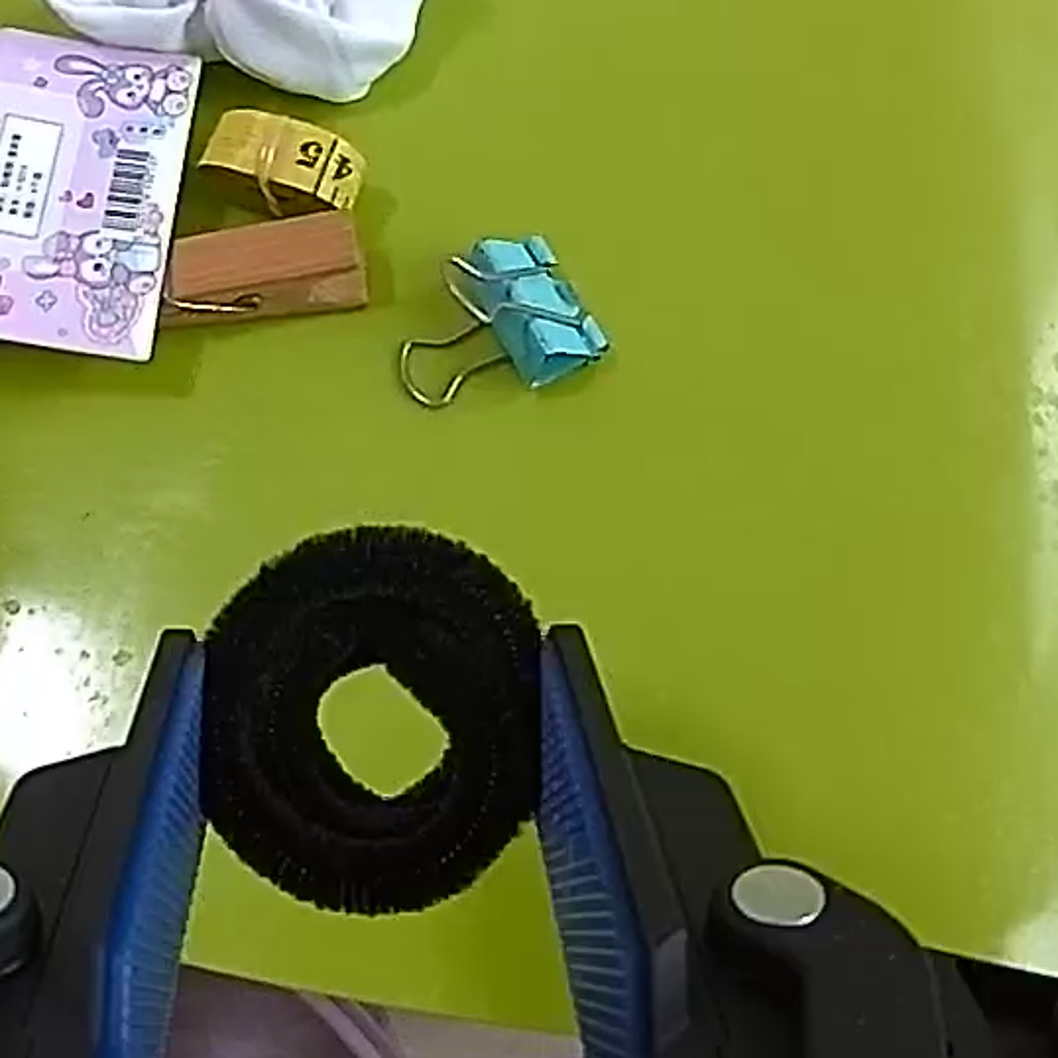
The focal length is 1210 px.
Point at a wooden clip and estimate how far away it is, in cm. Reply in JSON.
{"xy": [258, 272], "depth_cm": 20.8}
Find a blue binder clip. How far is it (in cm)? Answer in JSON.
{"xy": [510, 290], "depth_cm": 20.2}
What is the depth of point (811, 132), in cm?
22.3
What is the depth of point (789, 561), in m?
0.191
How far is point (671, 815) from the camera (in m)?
0.087
